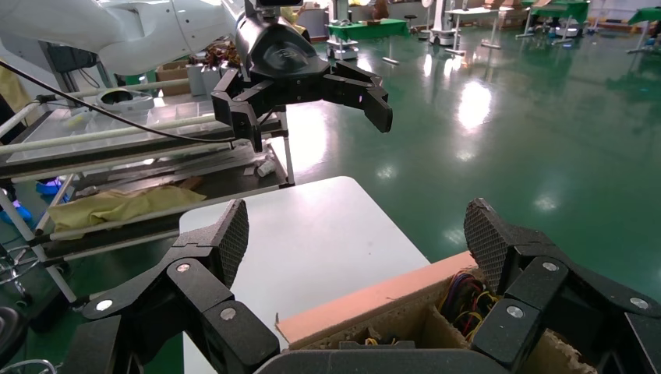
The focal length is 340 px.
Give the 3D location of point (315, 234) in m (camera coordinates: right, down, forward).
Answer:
(-0.051, 0.122, 0.951)

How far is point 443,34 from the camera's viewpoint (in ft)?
20.717

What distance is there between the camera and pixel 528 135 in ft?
10.052

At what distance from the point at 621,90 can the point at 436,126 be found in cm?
248.9

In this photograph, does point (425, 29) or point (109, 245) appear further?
point (425, 29)

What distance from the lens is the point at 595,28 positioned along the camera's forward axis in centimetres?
608.2

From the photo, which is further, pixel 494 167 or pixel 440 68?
pixel 440 68

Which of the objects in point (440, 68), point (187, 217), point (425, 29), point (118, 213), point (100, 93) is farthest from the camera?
point (425, 29)

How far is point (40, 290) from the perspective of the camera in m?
1.731

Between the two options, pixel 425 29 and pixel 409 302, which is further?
pixel 425 29

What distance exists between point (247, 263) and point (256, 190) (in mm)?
828

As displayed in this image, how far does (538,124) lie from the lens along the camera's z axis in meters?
3.260

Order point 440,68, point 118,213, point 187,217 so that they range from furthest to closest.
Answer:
point 440,68
point 118,213
point 187,217

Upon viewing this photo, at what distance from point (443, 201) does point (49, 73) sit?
8.136ft

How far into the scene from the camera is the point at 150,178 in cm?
182.0

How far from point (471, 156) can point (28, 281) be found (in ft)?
9.993

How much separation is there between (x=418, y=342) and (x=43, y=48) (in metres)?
2.256

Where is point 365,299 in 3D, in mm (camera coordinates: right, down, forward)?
(48, 165, 514)

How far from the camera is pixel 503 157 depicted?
278.5 cm

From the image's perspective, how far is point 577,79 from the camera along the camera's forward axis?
4333 mm

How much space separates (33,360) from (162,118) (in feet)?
3.568

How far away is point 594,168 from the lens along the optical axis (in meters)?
2.578

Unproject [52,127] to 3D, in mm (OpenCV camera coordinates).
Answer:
(-1135, -255, 1361)
